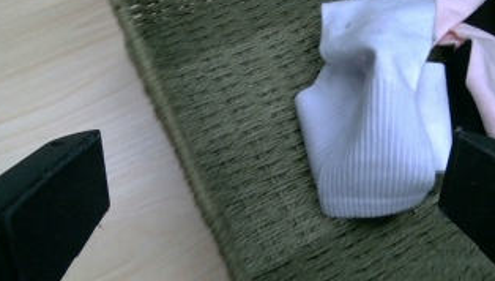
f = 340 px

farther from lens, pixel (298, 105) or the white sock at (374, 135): pixel (298, 105)
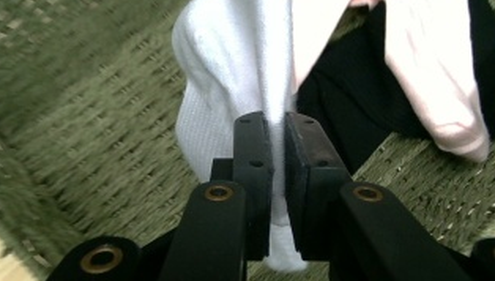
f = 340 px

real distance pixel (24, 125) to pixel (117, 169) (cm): 6.5
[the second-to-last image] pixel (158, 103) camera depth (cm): 14.9
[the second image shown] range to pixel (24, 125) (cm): 21.7
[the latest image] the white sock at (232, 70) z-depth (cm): 14.8
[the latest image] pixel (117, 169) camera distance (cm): 22.1
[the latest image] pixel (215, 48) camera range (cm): 14.9
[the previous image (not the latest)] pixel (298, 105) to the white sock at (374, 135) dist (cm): 7.3
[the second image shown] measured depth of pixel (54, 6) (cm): 21.0
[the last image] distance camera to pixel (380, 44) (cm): 20.5
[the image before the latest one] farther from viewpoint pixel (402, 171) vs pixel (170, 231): pixel (170, 231)
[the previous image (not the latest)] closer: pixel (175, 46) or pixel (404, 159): pixel (404, 159)
